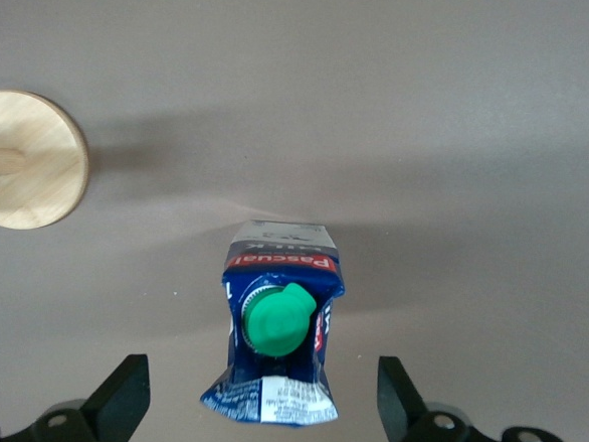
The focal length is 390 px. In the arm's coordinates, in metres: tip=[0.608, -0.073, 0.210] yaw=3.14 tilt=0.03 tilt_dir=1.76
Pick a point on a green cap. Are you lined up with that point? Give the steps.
Green cap: at (276, 315)
Spot straight below the gripper: (265, 358)
Error right in the image: about 0.006 m
Error up in the image: about 0.021 m
Image right, in the arm's axes = (cos(yaw), sin(yaw)) = (cos(3.14), sin(3.14)) = (-1.000, 0.002)
Image up, in the arm's axes = (-sin(yaw), cos(yaw)) = (-0.002, -1.000)
Move = error right * image right + error up * image up = 0.006 * (-1.000, 0.002) + 0.021 * (-0.002, -1.000) = (-0.006, -0.021) m
Target = tip + move = (0.608, -0.073) + (-0.006, -0.021) = (0.602, -0.094) m
Length of the move = sqrt((-0.006)^2 + (-0.021)^2) = 0.022 m
Lined up (within 0.02 m)? 0.022 >= 0.02, so no
